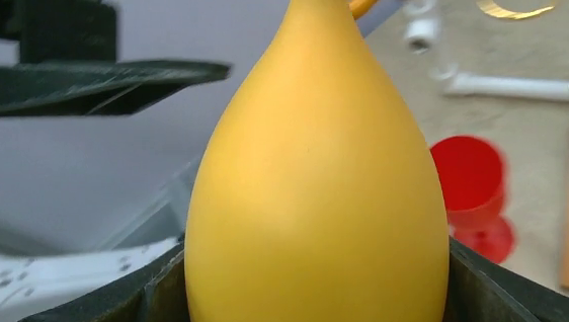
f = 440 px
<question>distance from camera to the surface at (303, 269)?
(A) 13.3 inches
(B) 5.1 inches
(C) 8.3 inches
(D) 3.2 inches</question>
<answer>D</answer>
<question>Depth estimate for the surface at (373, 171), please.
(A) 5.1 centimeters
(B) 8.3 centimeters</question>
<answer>B</answer>
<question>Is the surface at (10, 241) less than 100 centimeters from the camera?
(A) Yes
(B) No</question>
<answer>A</answer>
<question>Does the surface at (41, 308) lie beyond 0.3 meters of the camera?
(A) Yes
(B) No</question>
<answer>A</answer>
